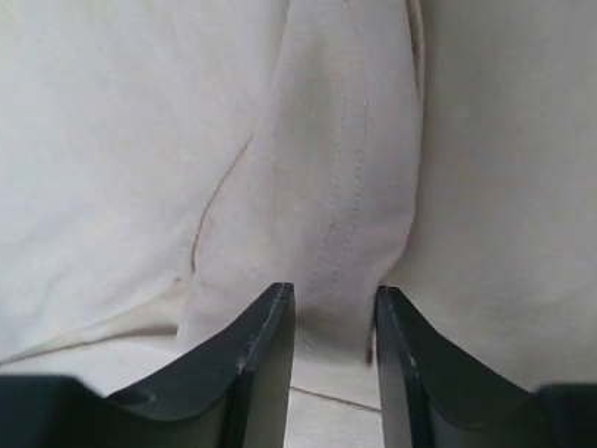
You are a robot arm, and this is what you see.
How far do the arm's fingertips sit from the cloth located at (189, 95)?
About 7.9 cm straight-line.
